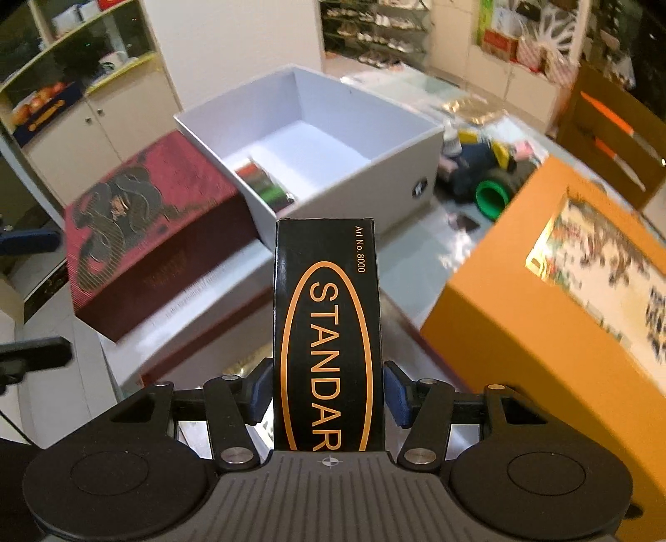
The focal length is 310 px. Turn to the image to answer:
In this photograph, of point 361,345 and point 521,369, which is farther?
point 521,369

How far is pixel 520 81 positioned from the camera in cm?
150.5

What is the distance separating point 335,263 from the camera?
142mm

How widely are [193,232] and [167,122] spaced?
4.633ft

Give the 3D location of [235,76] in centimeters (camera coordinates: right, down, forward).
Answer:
(-47.3, -107.7, 124.7)

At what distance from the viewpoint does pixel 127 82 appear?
3.045 ft

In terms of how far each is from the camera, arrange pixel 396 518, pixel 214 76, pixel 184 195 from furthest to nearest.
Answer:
pixel 214 76 → pixel 184 195 → pixel 396 518

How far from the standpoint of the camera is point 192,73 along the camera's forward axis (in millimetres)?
1097

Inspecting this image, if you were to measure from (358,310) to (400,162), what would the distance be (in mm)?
187

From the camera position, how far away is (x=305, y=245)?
146 mm

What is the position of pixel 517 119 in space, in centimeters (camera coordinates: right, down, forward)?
(36.5, -33.4, 45.7)

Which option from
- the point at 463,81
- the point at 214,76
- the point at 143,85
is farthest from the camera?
the point at 463,81

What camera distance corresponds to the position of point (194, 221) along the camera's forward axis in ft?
0.793

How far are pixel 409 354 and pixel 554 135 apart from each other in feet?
8.066

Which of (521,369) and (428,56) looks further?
(428,56)

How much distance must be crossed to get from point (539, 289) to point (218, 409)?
208 millimetres

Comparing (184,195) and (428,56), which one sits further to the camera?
(428,56)

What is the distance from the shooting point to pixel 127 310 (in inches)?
9.66

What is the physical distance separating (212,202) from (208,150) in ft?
0.255

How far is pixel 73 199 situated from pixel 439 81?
1.641 metres

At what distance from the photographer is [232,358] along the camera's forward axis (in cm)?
25.9

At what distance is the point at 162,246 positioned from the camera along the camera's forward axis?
23.4 cm

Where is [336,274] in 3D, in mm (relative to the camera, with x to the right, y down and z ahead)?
(3, -7, 140)
